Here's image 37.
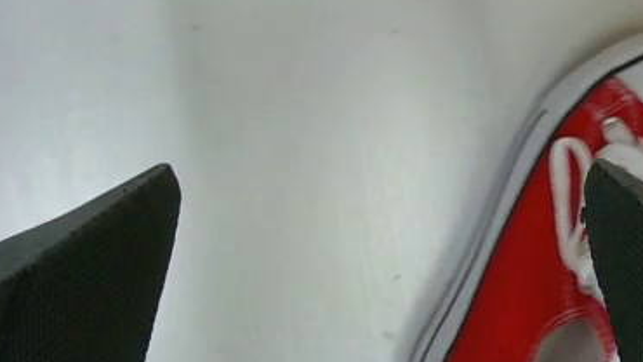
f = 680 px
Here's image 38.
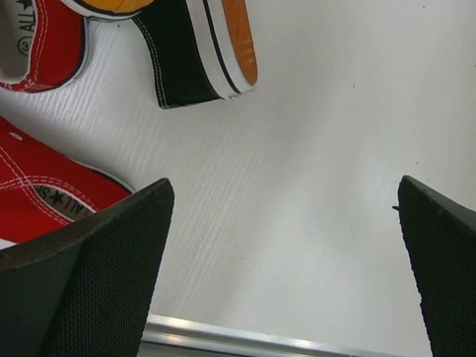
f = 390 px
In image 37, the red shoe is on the right.
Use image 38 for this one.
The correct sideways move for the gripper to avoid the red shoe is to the right.
